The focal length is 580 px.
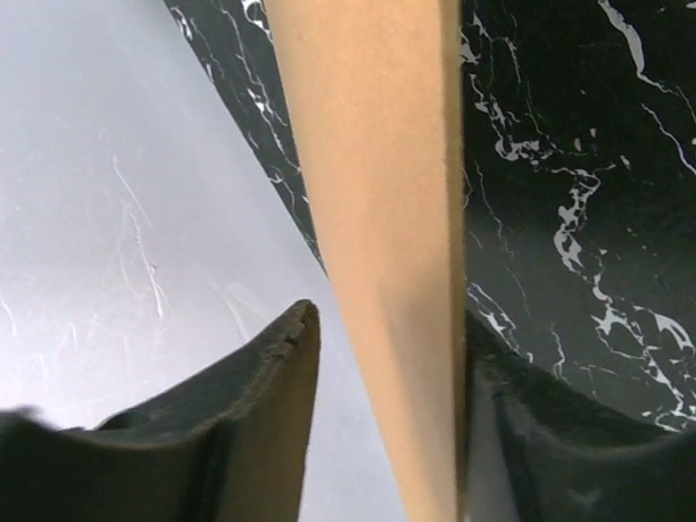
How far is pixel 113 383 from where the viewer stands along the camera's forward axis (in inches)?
18.89

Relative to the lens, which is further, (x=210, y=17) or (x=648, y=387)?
(x=210, y=17)

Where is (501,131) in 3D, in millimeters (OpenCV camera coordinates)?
(96, -80, 347)

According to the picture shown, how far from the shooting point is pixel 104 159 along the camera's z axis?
21.52 inches

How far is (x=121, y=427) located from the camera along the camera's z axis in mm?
71

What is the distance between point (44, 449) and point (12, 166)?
0.549 metres

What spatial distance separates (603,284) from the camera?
335 millimetres

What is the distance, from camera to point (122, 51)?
23.69 inches

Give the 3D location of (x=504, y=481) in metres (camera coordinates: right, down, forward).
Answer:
(0.020, 0.028, 0.073)

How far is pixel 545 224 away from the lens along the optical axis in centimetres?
34.9

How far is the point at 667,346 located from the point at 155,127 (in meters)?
0.496

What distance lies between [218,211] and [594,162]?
377mm

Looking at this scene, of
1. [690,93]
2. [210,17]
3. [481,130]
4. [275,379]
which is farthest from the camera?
[210,17]

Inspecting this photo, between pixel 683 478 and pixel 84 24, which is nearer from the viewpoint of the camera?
pixel 683 478

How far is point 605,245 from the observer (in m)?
0.325

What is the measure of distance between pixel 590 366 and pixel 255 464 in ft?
1.098

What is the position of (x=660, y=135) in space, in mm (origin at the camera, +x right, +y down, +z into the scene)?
(160, -64, 278)

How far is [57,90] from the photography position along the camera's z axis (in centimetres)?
55.3

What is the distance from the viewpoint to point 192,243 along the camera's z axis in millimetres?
554

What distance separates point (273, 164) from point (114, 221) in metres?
0.151

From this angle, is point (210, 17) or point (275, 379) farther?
point (210, 17)

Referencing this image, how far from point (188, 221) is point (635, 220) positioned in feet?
1.320

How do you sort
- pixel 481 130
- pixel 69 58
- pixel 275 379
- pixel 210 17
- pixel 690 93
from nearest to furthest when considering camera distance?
pixel 275 379 < pixel 690 93 < pixel 481 130 < pixel 210 17 < pixel 69 58
